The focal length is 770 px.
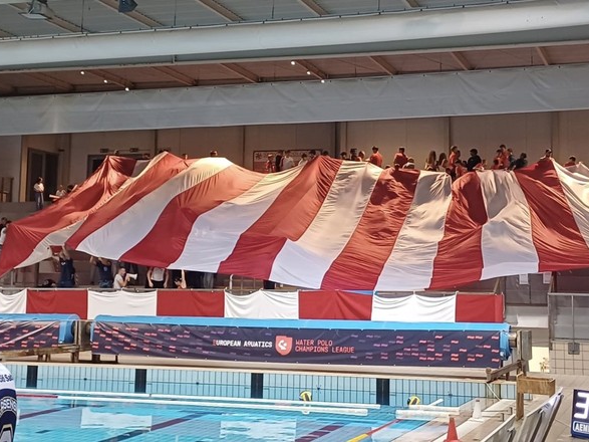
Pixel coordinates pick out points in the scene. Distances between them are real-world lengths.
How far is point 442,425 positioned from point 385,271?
9.89ft

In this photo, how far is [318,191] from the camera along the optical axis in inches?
454

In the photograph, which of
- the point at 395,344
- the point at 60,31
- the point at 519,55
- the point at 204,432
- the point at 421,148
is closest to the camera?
the point at 204,432

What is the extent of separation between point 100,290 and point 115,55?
4.50m

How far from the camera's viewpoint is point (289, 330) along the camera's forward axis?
37.8 ft

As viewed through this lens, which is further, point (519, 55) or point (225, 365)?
point (519, 55)

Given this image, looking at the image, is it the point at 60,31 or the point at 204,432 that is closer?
the point at 204,432

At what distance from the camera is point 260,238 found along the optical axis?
10.1 meters

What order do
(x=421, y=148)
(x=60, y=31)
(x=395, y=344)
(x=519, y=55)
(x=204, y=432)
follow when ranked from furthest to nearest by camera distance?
(x=421, y=148)
(x=519, y=55)
(x=60, y=31)
(x=395, y=344)
(x=204, y=432)

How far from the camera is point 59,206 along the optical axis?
38.5 feet

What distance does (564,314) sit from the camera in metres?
12.5

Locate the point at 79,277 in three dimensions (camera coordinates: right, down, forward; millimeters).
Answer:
(-5196, 1372, 18705)

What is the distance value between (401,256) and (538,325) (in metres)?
5.57

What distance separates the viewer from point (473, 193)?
10.9 meters

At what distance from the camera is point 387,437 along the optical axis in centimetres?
809

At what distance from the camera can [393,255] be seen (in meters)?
9.72

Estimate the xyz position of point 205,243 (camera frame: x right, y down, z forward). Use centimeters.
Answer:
(-120, 30, 1036)

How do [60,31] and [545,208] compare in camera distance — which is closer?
[545,208]

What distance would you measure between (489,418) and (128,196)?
265 inches

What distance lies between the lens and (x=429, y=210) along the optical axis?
1073 cm

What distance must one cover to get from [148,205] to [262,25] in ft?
10.1

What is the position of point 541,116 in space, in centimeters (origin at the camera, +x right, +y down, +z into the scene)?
(641, -272, 1987)

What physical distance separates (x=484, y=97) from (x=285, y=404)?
19.0 feet
